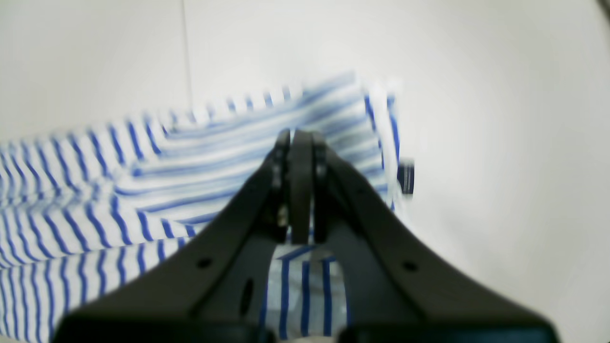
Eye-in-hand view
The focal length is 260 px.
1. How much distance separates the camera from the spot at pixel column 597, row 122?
In this image, the depth of the spot at pixel column 597, row 122 is roughly 22.6 centimetres.
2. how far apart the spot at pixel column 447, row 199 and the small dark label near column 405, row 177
The distance separating the spot at pixel column 447, row 199 and the small dark label near column 405, row 177 is roughly 4.0 centimetres.
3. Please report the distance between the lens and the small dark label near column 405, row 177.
From where the picture was taken, the small dark label near column 405, row 177 is about 22.8 centimetres away.
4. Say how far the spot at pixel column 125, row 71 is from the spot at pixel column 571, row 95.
The spot at pixel column 571, row 95 lies at a distance from the spot at pixel column 125, row 71 of about 41.6 centimetres.
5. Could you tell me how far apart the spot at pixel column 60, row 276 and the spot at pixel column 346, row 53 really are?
The direct distance between the spot at pixel column 60, row 276 and the spot at pixel column 346, row 53 works out to 33.3 centimetres.
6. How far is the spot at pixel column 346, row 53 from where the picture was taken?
The depth of the spot at pixel column 346, row 53 is 24.5 centimetres.
